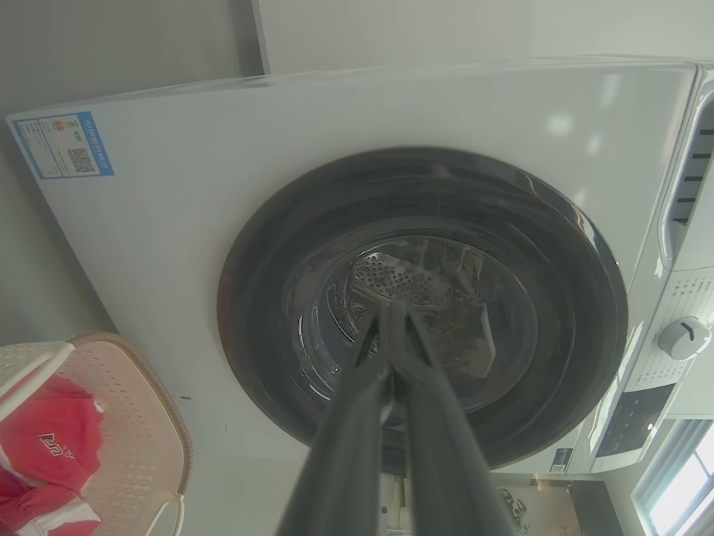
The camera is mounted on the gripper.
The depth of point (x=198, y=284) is 49.0 cm.
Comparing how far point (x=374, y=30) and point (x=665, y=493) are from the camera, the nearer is point (x=374, y=30).
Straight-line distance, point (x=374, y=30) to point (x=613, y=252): 79.9 cm.
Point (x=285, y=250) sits 40.6 cm from the camera.
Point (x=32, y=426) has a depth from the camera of 40.1 cm.
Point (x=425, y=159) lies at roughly 34.0 cm from the camera.
